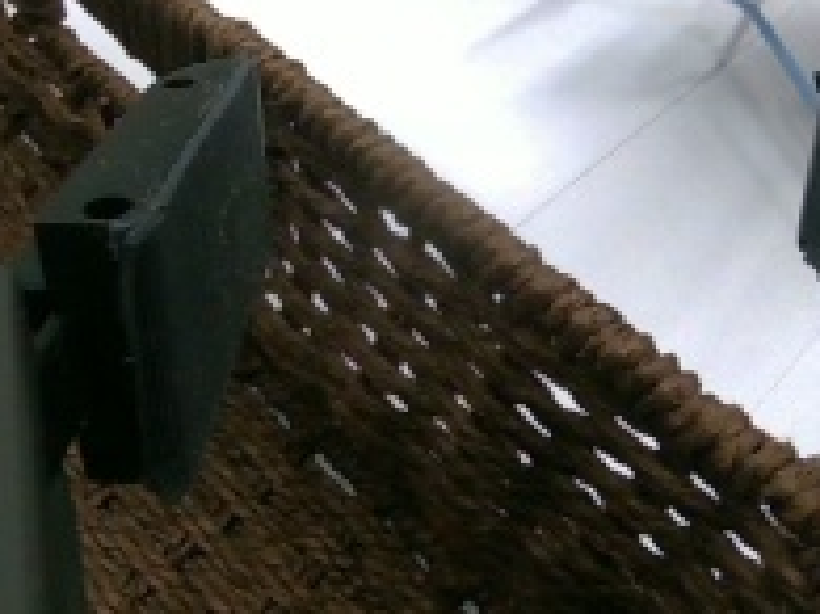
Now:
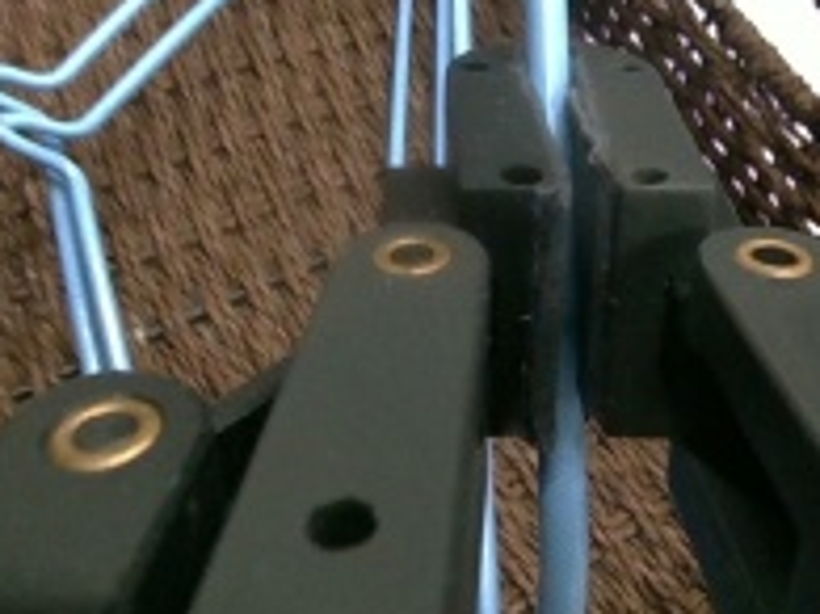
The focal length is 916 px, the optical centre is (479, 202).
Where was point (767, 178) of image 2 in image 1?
hidden
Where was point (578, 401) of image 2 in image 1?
on the gripper
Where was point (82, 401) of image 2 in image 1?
on the gripper
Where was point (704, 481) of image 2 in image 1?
on the gripper
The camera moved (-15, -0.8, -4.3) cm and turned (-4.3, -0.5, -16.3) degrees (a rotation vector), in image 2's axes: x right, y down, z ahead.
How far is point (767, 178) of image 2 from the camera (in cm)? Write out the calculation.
Match in image 1: hidden, so can't triangulate
Depth: about 27.0 cm
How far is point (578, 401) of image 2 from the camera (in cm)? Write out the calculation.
Match in image 1: it moves with the camera, so can't triangulate
Depth: about 9.8 cm
